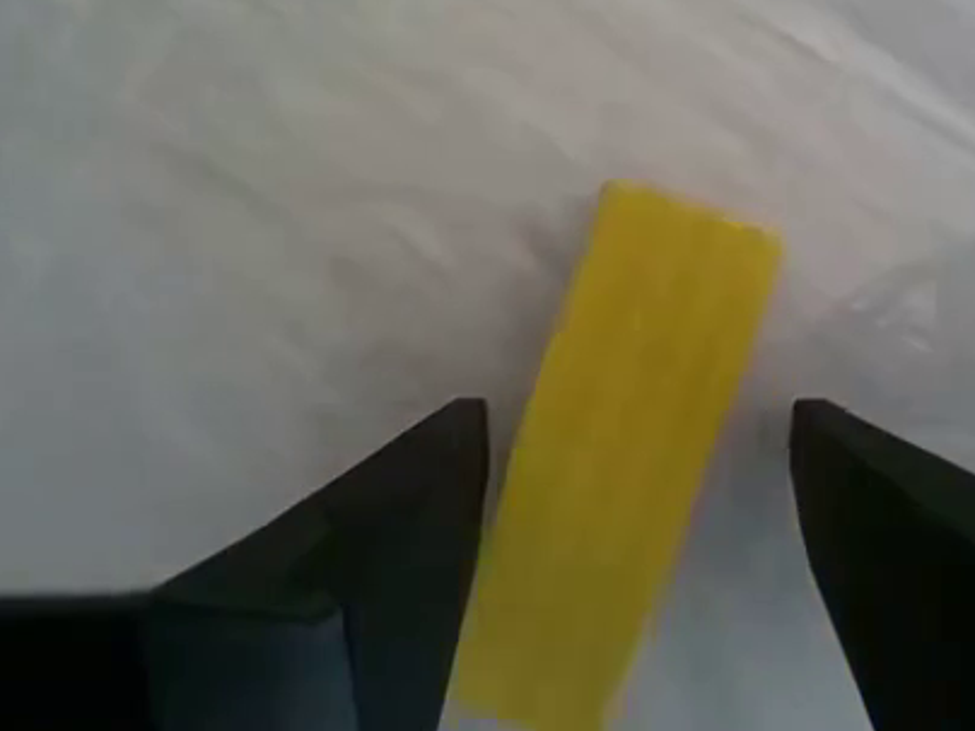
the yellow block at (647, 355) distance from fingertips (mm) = 13
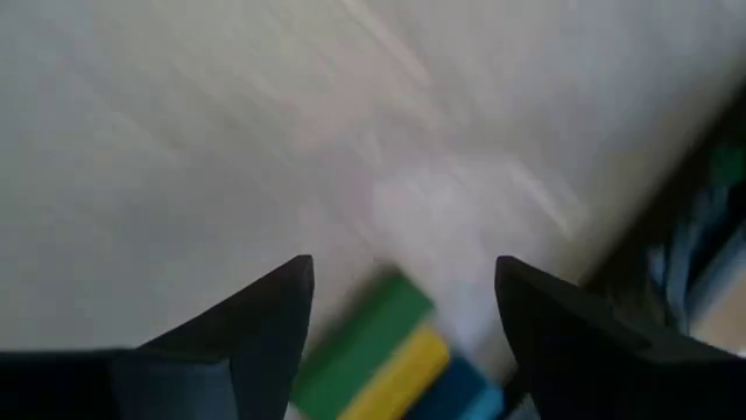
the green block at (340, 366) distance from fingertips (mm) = 87
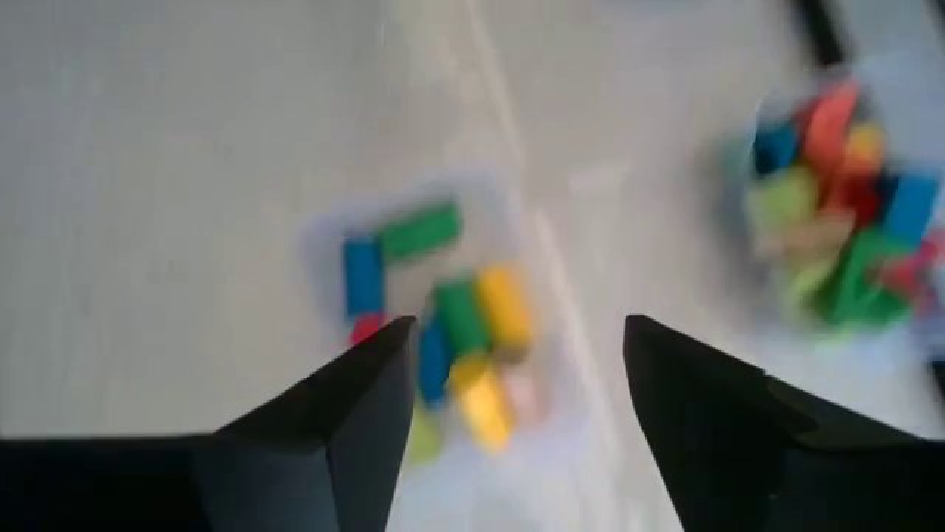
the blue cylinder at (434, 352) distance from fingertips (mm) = 238
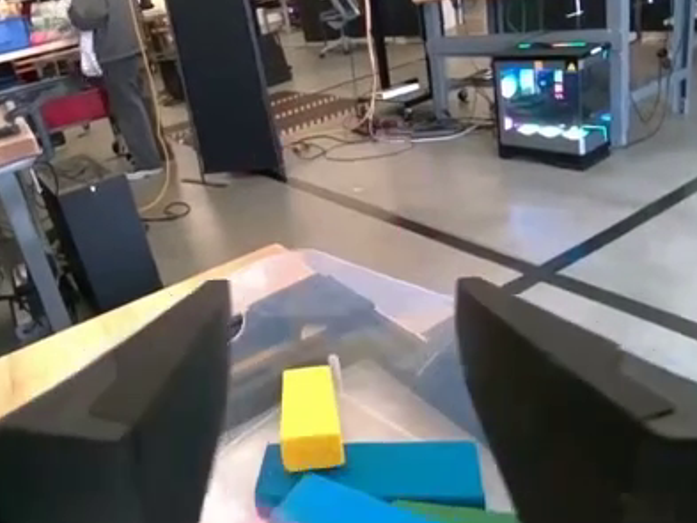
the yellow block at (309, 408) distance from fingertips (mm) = 165
